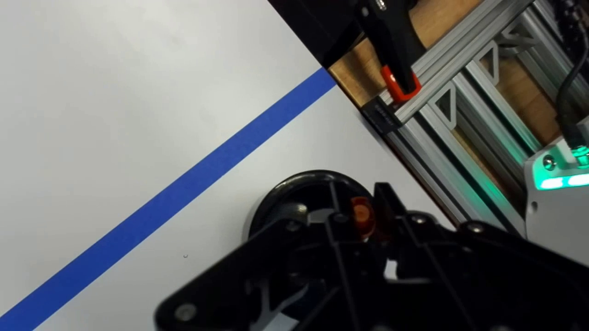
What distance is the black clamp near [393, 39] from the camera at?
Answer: 298 millimeters.
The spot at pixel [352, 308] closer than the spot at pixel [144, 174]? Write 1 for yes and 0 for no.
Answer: 1
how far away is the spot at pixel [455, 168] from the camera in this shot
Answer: 332 millimeters.
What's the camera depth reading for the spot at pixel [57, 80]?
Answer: 294 millimeters.
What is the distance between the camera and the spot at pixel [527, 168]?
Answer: 346 millimeters.
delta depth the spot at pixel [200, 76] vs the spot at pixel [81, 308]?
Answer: 48 millimeters.
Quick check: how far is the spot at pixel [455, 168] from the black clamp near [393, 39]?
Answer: 139 millimeters.
